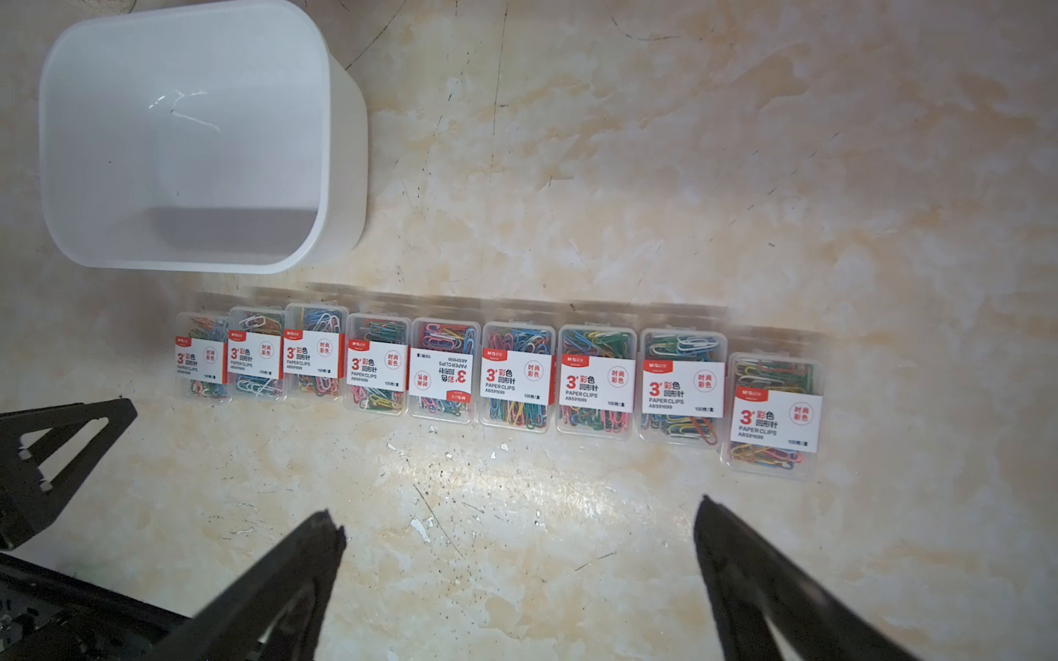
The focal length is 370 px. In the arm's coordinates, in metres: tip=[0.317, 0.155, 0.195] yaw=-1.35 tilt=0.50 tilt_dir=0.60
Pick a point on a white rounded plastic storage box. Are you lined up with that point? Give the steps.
White rounded plastic storage box: at (204, 111)
Where the gripper would land: (566, 400)
Offset right in the image ≈ -0.314 m
Offset up in the image ≈ 0.217 m
Image right, in the arm's axes = (cos(yaw), sin(yaw)) = (cos(-1.35), sin(-1.35)) = (0.219, -0.976)
Image up, in the arm's axes = (-sin(yaw), cos(yaw)) = (0.976, 0.219)
Move = offset right × image right + offset up × image up = -0.314 × (0.219, -0.976) + 0.217 × (0.976, 0.219) = (0.143, 0.354) m
New position = tip + move = (0.317, 0.155) + (0.143, 0.354) = (0.460, 0.509) m
Distance to move = √(0.143² + 0.354²) = 0.382 m
Lined up (within 0.02 m)? 0.382 ≥ 0.02, so no
